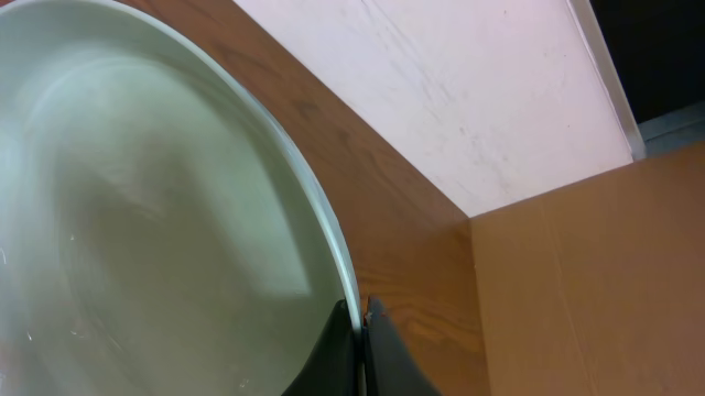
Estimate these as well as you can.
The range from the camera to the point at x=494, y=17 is fifty-one centimetres.
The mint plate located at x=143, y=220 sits twelve centimetres from the camera.
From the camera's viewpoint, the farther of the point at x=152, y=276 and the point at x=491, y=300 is the point at x=491, y=300.
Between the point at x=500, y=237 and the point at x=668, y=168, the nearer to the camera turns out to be the point at x=668, y=168.
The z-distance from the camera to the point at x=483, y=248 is eighty-four centimetres.
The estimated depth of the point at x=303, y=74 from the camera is fifty-nine centimetres.
